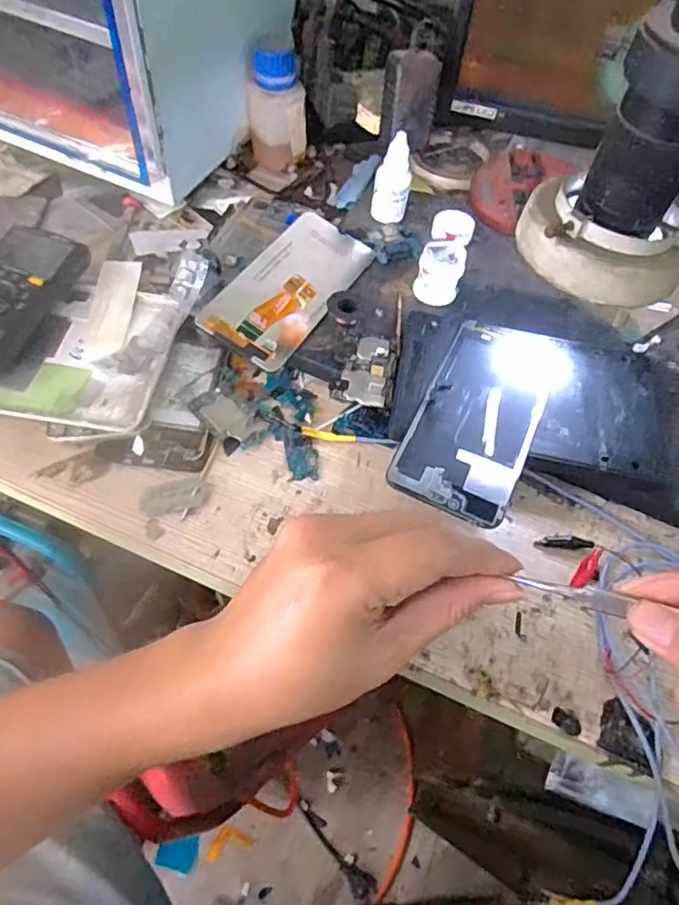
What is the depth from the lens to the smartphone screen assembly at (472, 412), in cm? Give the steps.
Opposite edges: (511, 331), (439, 509)
Physical size parallel to the image plane ≈ 12.8 cm
Apparent size = √((511 - 439)² + (509 - 331)²) = 192 px
Focal length ≈ 590 px
Distance from the camera = focal length · physical size / apparent size = 590 · 12.8 / 192 = 39.3 cm
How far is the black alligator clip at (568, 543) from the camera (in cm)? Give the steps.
Opposite edges: (534, 541), (595, 547)
Physical size parallel to the image plane ≈ 3.9 cm
Apparent size = √((595 - 534)² + (547 - 541)²) = 61 px
Distance from the camera = focal length · physical size / apparent size = 590 · 3.9 / 61 = 37.7 cm
